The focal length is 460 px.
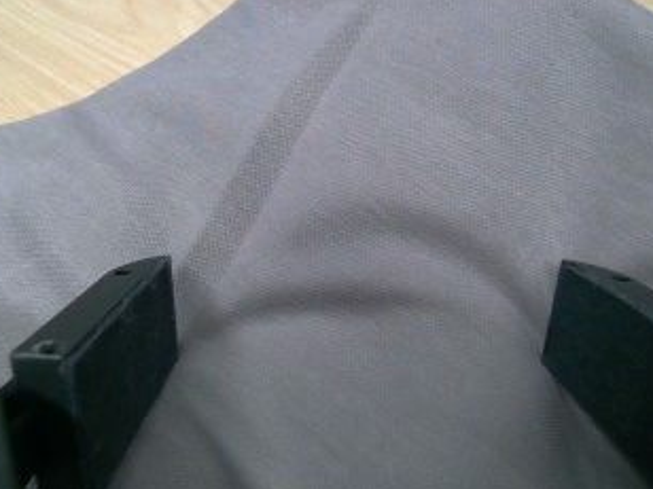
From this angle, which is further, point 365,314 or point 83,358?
point 365,314

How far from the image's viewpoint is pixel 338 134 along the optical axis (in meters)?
0.129

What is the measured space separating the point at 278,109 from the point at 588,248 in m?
0.088

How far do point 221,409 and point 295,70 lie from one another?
0.109 metres

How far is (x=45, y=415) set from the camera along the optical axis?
60 millimetres

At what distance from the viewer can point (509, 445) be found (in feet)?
0.293

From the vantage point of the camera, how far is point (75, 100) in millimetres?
144

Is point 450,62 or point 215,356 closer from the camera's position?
point 215,356

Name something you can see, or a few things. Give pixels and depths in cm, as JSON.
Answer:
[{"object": "grey cloth", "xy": [376, 206], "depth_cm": 11.4}]

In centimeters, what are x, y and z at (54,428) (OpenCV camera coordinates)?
(-3.7, 2.5, 6.1)

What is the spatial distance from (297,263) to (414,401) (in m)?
0.039

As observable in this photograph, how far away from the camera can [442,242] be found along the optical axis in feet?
0.359

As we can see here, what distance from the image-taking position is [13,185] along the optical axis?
13.1 cm

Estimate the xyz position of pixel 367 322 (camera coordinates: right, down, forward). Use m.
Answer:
(0.009, 0.017, 0.102)

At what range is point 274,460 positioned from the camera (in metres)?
0.089

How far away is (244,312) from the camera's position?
104 millimetres

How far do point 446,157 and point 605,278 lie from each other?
0.170 feet

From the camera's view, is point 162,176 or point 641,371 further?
point 162,176
